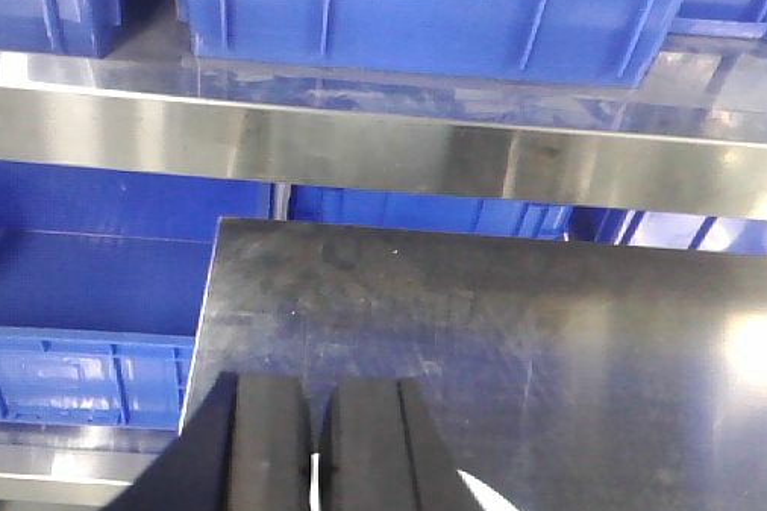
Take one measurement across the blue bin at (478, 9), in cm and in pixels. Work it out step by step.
Physical size ≈ 30.4 cm
Endpoints: (187, 9), (676, 9)
Size in pixels = 676 - 187 = 489 px
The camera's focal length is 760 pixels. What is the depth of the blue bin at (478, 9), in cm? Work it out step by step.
Distance = focal length * physical size / size in pixels = 760 * 30.4 / 489 = 47.2 cm
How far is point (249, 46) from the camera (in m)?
0.494
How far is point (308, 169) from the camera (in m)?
0.487
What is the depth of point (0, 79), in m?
0.461
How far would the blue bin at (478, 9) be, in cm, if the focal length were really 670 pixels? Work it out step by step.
Distance = focal length * physical size / size in pixels = 670 * 30.4 / 489 = 41.7 cm
